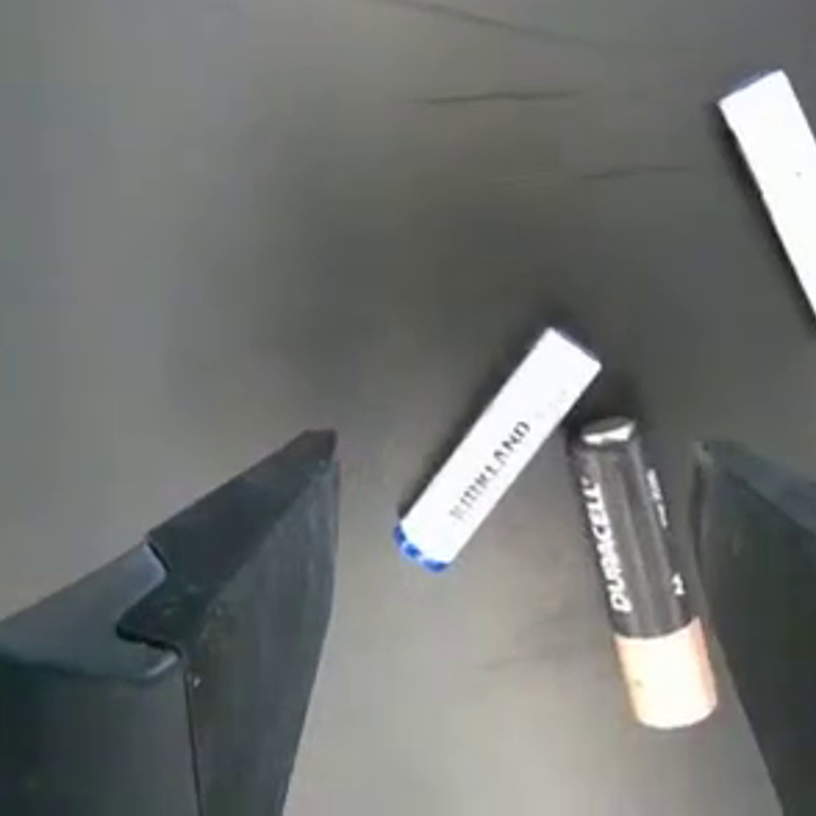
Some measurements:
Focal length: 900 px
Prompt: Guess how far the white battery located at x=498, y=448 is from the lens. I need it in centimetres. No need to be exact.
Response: About 15 cm

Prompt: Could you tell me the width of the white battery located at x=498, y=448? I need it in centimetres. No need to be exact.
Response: About 1 cm

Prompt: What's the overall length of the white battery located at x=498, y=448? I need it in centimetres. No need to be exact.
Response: About 5 cm

